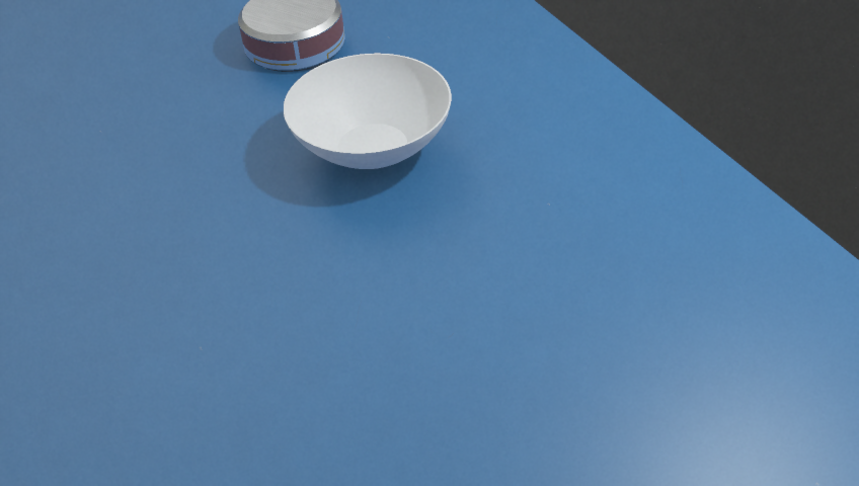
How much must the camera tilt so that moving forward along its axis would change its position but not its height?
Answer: 44°.
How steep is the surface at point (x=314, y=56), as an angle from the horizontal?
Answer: 90°.
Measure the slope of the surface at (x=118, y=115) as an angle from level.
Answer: 0°.
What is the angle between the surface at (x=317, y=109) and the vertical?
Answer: 42°.
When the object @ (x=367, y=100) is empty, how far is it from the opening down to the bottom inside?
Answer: 4.0 cm.
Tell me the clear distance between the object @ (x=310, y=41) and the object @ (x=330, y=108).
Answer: 5.8 cm.
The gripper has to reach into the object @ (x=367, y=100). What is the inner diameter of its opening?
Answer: 11.6 cm.
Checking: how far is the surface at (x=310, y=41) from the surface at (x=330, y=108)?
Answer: 8.0 cm.
